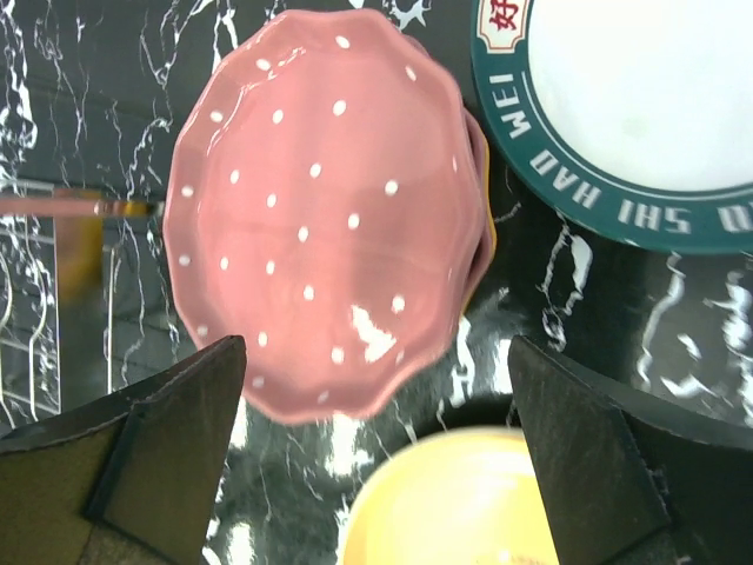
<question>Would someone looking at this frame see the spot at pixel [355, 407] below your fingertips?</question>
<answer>Yes.</answer>
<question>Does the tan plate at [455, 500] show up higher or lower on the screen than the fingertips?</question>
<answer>Lower.</answer>
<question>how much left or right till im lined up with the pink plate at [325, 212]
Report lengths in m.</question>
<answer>0.025m to the left.</answer>
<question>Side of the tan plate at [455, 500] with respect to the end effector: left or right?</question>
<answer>Right.</answer>
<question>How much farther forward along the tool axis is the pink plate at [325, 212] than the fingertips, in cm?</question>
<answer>Approx. 9.4cm.</answer>
